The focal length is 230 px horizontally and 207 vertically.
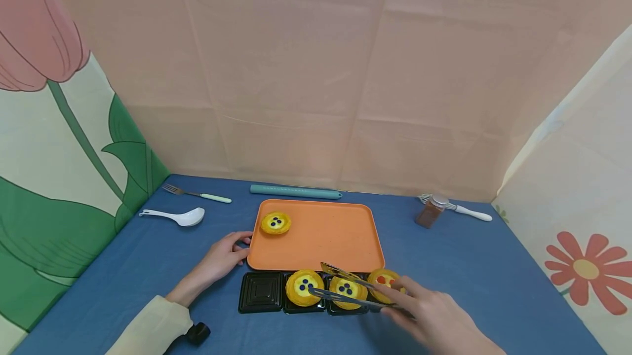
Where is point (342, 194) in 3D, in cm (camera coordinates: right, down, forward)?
(6.6, 5.7, 70.5)

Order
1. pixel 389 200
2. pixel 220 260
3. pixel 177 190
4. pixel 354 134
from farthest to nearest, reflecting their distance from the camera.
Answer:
pixel 389 200 → pixel 177 190 → pixel 354 134 → pixel 220 260

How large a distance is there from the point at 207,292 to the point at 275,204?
0.261 metres

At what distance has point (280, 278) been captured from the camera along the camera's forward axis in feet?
1.588

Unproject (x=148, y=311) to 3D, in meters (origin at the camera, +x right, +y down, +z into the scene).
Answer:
(-0.247, 0.214, 0.336)

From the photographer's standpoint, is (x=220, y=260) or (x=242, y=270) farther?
(x=242, y=270)

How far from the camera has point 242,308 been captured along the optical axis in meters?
0.430

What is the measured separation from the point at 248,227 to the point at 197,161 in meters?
0.265

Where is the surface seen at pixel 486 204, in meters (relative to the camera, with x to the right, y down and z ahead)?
(0.547, 0.099, 0.768)

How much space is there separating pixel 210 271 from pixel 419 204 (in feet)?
1.930

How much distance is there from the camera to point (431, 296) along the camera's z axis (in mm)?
331

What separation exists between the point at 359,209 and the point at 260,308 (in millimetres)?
353

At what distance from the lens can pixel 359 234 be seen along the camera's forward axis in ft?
1.949

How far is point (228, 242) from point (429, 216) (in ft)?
1.646

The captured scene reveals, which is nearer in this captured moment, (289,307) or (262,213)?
(289,307)

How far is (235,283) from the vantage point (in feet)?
1.527

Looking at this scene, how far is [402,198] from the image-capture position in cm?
74.1

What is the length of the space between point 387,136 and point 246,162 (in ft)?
1.281

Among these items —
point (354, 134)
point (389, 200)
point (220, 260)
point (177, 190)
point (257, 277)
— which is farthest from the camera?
point (389, 200)

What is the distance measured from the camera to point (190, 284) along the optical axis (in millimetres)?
378

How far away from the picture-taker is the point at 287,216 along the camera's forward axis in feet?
1.910

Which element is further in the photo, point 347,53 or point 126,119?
point 126,119

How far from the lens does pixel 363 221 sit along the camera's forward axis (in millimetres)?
627
